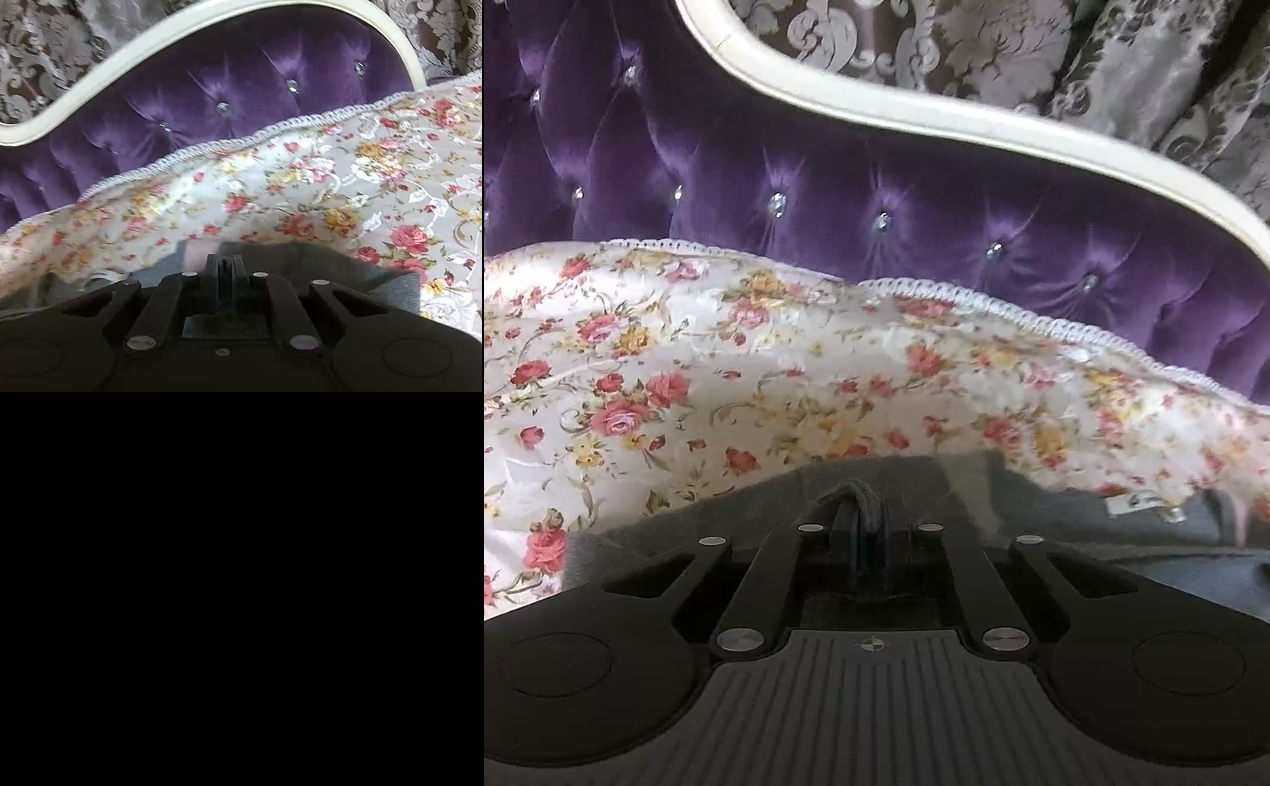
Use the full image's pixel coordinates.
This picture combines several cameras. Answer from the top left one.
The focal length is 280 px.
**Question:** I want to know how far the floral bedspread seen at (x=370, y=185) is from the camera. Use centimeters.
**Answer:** Approximately 20.1 centimeters

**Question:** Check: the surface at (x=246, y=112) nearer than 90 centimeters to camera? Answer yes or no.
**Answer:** Yes

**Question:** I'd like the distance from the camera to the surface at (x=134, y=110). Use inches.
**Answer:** Approximately 13.8 inches

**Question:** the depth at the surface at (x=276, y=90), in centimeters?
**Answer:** Approximately 33.5 centimeters

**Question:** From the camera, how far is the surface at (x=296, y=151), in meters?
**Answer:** Approximately 0.274 meters

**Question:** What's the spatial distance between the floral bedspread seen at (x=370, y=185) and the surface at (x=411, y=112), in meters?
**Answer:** Approximately 0.139 meters

